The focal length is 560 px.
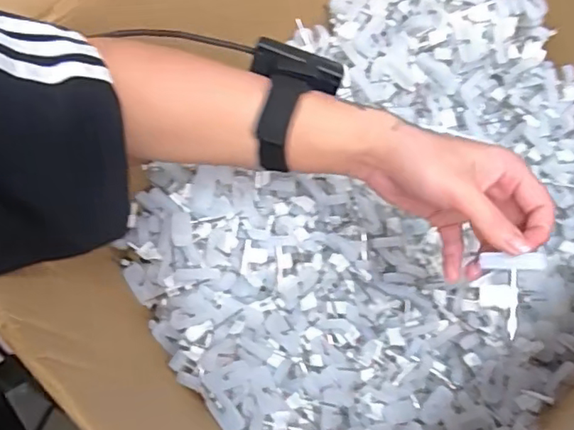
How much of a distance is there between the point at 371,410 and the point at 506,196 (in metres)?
0.259

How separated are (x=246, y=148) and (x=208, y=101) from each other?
4.2 centimetres

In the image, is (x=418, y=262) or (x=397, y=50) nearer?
(x=397, y=50)

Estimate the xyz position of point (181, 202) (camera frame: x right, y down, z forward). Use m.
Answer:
(-0.102, -0.012, 0.551)

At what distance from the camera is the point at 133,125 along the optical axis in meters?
0.388

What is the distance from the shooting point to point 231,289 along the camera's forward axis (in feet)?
1.798

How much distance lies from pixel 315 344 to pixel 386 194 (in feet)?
0.742

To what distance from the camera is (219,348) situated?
511 millimetres

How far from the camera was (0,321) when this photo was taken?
1.023ft

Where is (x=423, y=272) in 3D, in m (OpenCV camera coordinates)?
(0.160, 0.067, 0.658)

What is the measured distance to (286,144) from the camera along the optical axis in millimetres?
393

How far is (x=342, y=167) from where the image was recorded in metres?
0.405

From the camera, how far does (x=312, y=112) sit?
387 mm

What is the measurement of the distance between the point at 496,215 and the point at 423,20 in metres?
0.318

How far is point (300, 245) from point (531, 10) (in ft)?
1.112

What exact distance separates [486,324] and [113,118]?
43.7 centimetres

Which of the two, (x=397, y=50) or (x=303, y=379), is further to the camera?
(x=397, y=50)

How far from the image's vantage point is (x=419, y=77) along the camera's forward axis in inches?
23.64

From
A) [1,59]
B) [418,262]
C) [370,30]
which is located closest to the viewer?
[1,59]

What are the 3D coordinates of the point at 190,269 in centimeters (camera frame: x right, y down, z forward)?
(-8.9, 5.1, 52.6)

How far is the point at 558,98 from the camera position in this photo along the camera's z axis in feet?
1.999

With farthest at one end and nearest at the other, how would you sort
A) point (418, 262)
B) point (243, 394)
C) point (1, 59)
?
point (418, 262) → point (243, 394) → point (1, 59)
